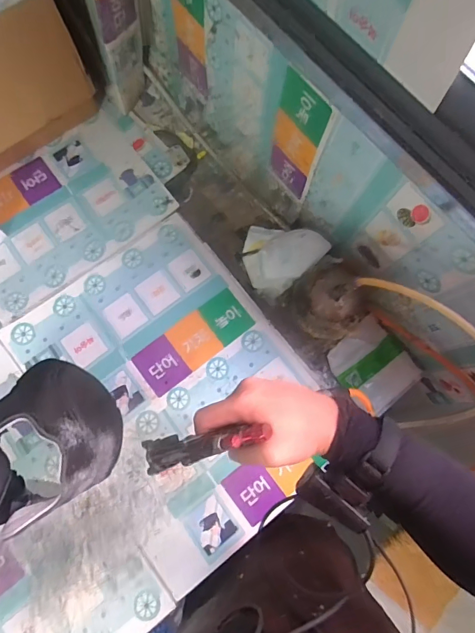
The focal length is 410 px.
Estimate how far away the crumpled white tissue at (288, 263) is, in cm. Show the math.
Opposite edges: (243, 248), (330, 248)
True size ≈ 15.5 cm
Size in pixels = 330 − 243 = 87 px
Depth = focal length × true size ÷ size in pixels = 410 × 15.5 ÷ 87 = 73.0 cm
